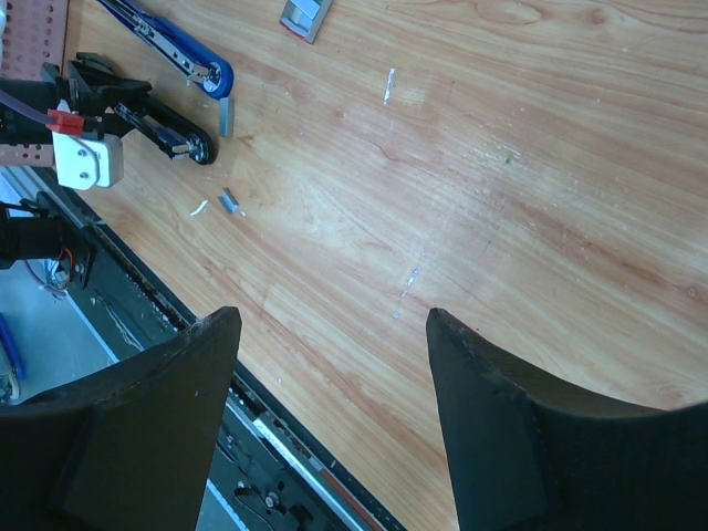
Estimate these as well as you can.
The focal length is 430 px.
**Question:** I want to know how far the spot at (345,355) is from the camera.
**Answer:** 0.361 m.

**Question:** I want to know how far the spot at (39,420) is from the camera.
**Answer:** 0.054 m.

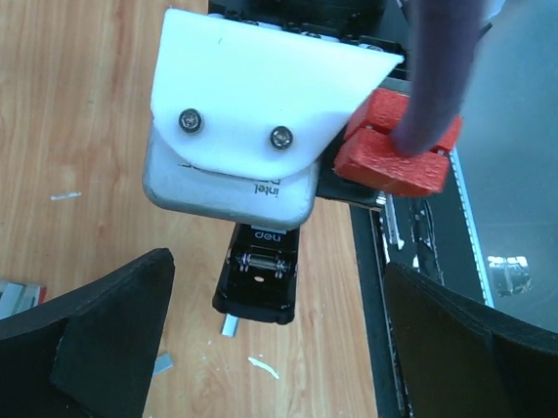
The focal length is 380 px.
**Question:** I want to know how far the spot at (197,209) is from the camera.
**Answer:** 0.087 m.

**Question:** I want to know how far the spot at (218,10) is from the camera.
**Answer:** 0.129 m.

